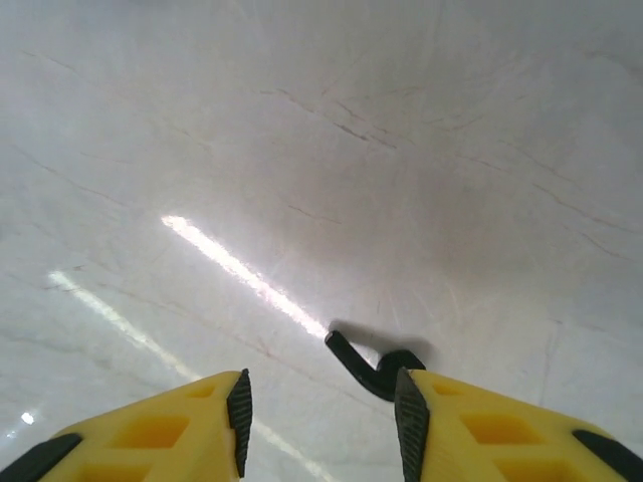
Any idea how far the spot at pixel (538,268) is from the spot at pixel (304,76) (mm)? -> 83 mm
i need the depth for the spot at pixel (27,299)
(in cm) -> 15 cm
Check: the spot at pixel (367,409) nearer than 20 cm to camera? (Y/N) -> Y
